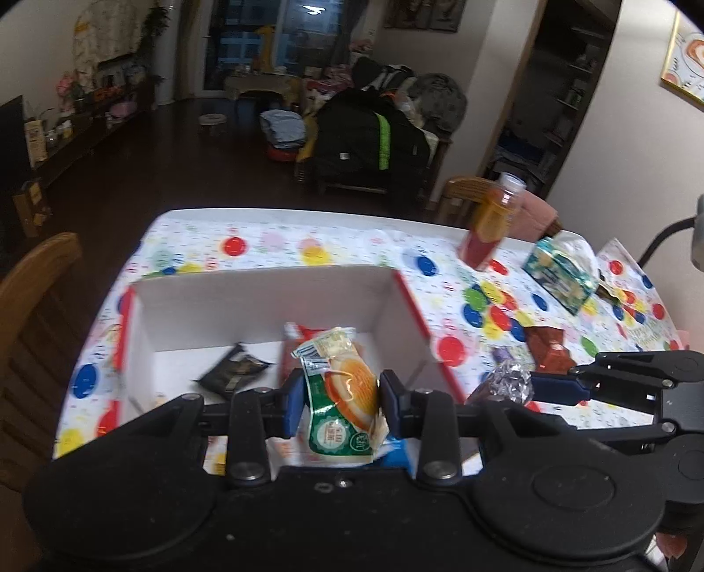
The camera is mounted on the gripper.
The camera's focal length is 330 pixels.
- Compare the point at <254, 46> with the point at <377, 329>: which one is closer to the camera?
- The point at <377, 329>
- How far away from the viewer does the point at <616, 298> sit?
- 62.3 cm
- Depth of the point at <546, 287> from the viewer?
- 57.8 cm
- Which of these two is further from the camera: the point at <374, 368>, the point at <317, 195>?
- The point at <317, 195>
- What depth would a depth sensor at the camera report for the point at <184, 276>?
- 27.4 cm
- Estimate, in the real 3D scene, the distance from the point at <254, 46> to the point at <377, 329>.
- 462.0 cm
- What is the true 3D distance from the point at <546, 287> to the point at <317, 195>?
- 170.2 cm
